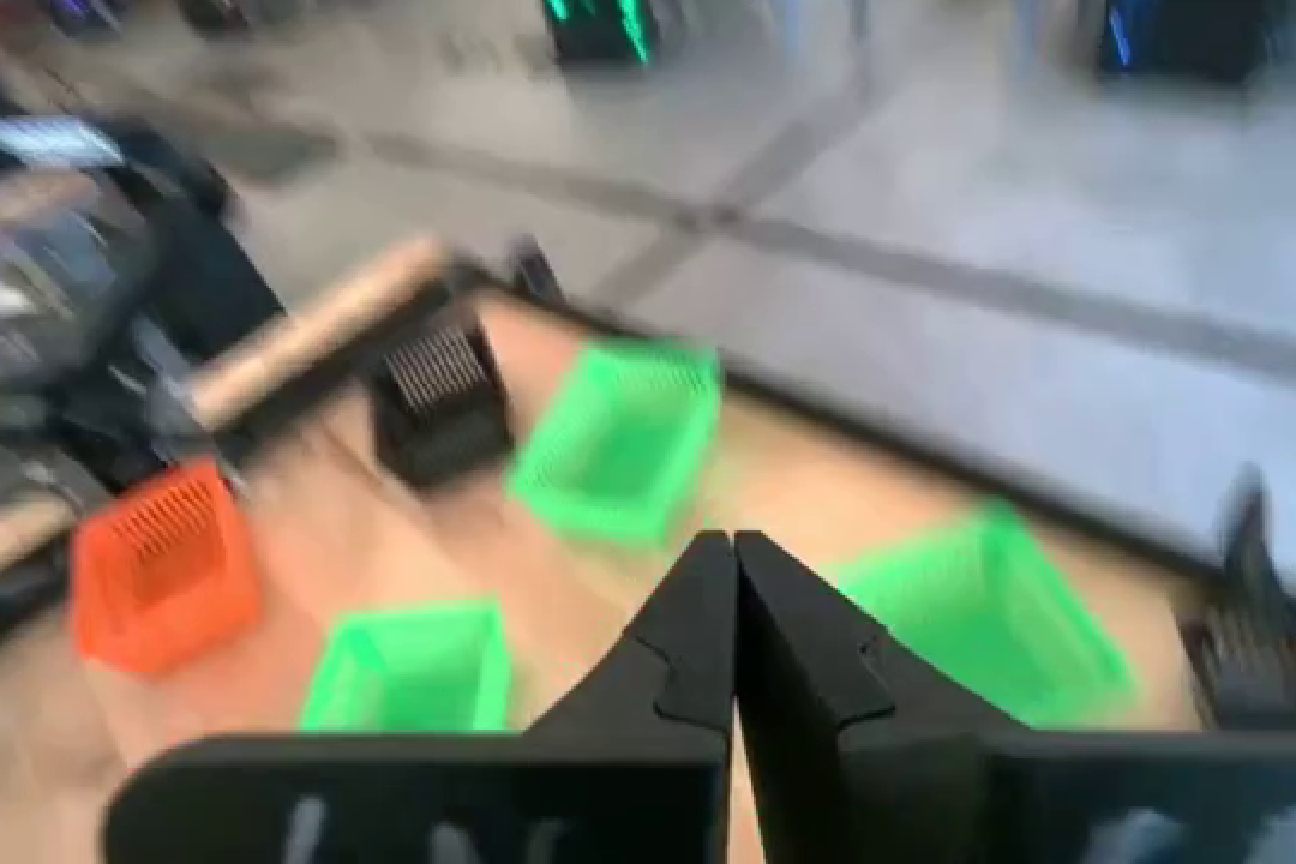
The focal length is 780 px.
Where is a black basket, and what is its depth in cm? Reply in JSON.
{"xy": [433, 385], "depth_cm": 68.9}
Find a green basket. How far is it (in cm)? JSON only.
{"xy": [411, 675], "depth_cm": 50.7}
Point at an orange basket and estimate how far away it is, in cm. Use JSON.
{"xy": [166, 567], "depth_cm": 63.7}
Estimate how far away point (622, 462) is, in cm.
59.6
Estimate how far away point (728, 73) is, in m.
3.545
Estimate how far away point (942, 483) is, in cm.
51.2
